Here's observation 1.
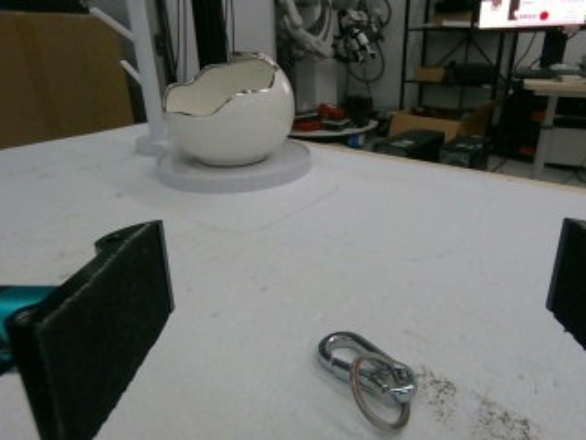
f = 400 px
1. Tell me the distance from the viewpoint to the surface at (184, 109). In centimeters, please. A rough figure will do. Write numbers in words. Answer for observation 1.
forty-three centimetres
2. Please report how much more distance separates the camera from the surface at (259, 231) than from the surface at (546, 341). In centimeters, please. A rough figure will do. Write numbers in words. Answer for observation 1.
twelve centimetres
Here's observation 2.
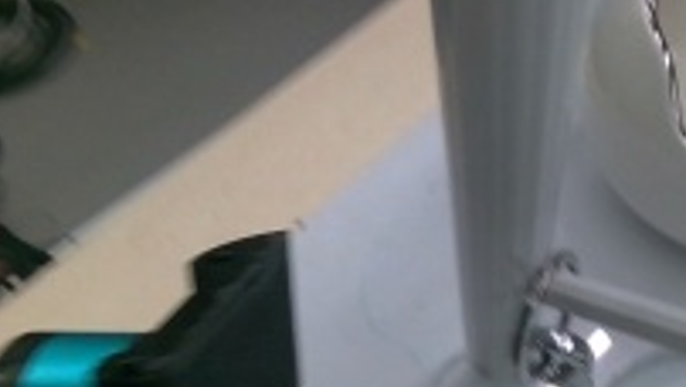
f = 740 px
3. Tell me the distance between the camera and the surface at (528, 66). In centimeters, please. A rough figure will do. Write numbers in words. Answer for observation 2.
nine centimetres
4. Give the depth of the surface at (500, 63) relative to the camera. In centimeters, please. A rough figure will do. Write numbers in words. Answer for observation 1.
two hundred seventy-one centimetres
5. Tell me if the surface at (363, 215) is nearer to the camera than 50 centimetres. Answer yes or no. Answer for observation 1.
yes
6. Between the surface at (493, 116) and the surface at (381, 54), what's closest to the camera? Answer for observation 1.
the surface at (493, 116)
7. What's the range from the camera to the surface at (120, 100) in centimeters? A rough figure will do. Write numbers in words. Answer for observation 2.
one hundred twenty-three centimetres
